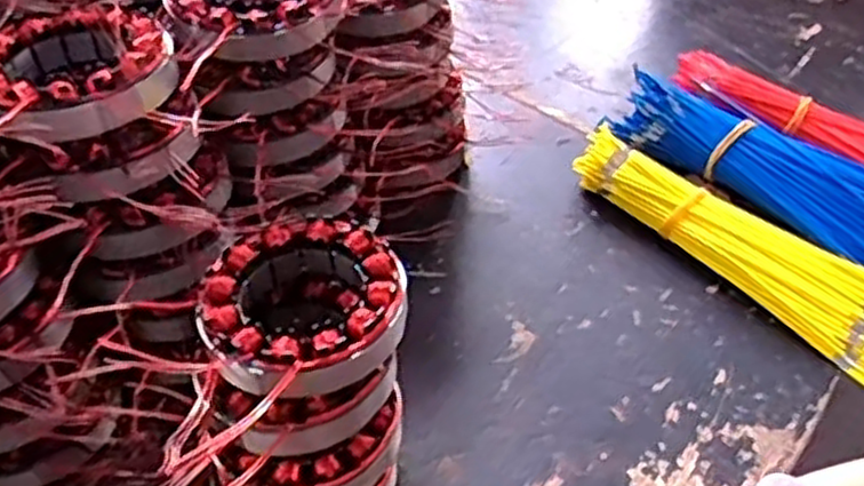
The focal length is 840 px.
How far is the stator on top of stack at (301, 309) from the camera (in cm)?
37.0
